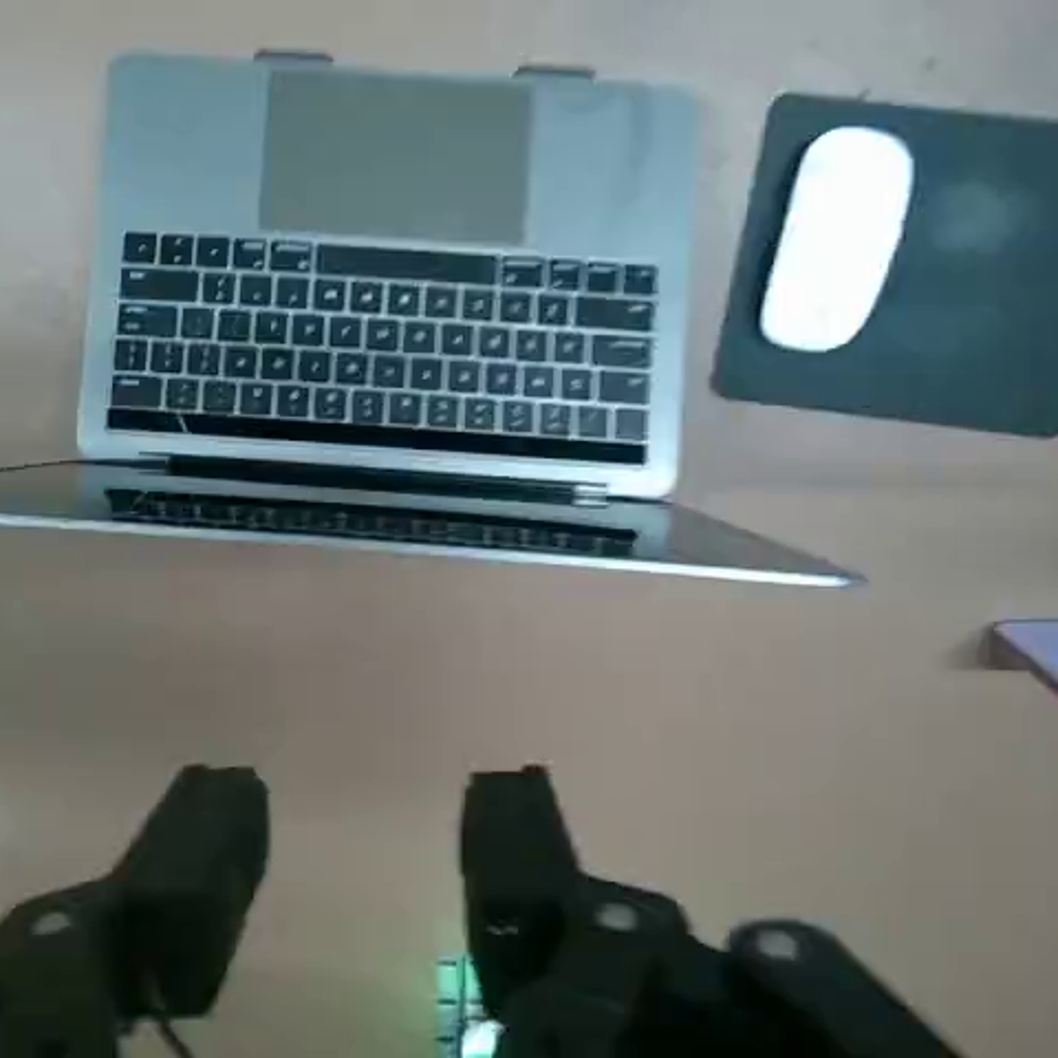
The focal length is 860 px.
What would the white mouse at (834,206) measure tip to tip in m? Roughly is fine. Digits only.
0.12
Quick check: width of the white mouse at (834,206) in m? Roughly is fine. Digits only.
0.06
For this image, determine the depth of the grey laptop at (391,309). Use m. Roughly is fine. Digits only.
0.44
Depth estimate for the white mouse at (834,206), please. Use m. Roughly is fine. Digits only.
0.45
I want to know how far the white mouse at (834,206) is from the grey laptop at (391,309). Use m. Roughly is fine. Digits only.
0.24
